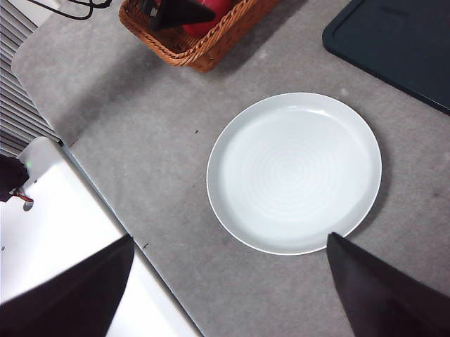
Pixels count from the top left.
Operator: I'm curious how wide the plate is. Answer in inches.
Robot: roughly 7.2 inches
